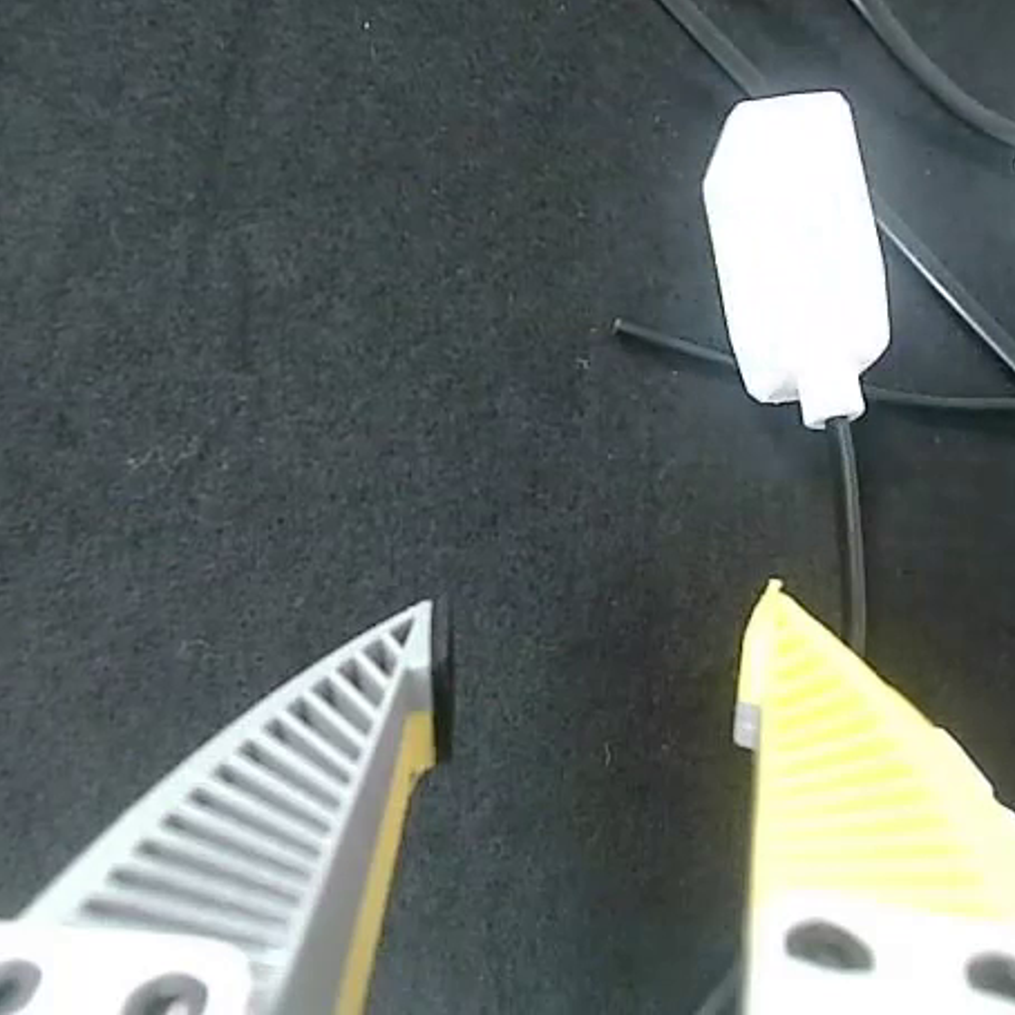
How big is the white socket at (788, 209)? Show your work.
True size ≈ 5.8 cm
Endpoints: (767, 96), (829, 421)
Apparent size = √((829 − 767)² + (421 − 96)²) = 331 px
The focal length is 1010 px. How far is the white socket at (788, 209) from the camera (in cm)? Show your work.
Distance = focal length × true size / apparent size = 1010 × 5.8 / 331 = 17.7 cm
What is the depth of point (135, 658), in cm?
17.9
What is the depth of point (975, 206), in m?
0.210
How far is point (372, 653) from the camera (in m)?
0.113
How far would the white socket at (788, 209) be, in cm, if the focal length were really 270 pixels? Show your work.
Distance = focal length × true size / apparent size = 270 × 5.8 / 331 = 4.7 cm
